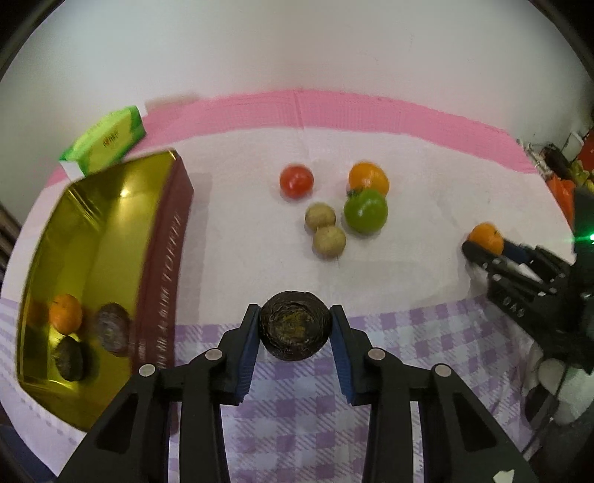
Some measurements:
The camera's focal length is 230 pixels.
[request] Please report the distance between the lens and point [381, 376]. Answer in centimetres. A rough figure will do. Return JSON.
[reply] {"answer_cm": 6}
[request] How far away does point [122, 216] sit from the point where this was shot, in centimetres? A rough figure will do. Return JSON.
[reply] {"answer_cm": 20}
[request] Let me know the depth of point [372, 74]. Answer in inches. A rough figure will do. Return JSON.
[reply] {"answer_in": 12}
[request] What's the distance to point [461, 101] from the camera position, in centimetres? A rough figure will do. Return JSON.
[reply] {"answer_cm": 33}
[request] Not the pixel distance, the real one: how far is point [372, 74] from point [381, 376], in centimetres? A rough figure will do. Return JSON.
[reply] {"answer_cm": 47}
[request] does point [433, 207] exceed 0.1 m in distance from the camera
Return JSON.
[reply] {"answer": true}
